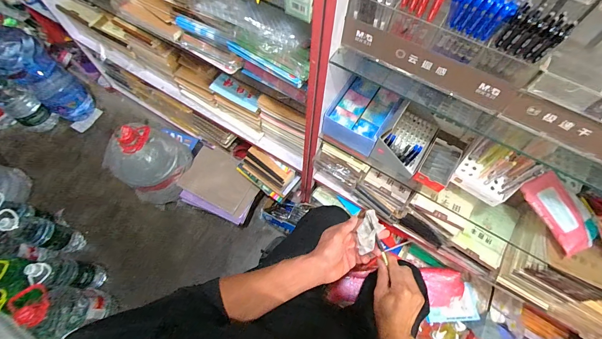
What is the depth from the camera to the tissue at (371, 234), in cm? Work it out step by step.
Edge pixels: (374, 210), (360, 254)
True size across the line of sight ~ 9.4 cm
Apparent size = sqrt((374 - 360)**2 + (254 - 210)**2) = 46 px
Focal length ~ 290 px
Distance from the camera = focal length * true size / apparent size = 290 * 9.4 / 46 = 59.3 cm
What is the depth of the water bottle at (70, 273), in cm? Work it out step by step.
Edge pixels: (22, 271), (107, 275)
True size across the line of sight ~ 31.1 cm
Apparent size = sqrt((107 - 22)**2 + (275 - 271)**2) = 85 px
Distance from the camera = focal length * true size / apparent size = 290 * 31.1 / 85 = 106.1 cm
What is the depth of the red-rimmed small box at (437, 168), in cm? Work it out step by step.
Edge pixels: (453, 145), (428, 188)
True size across the line of sight ~ 11.8 cm
Apparent size = sqrt((453 - 428)**2 + (188 - 145)**2) = 50 px
Distance from the camera = focal length * true size / apparent size = 290 * 11.8 / 50 = 68.4 cm
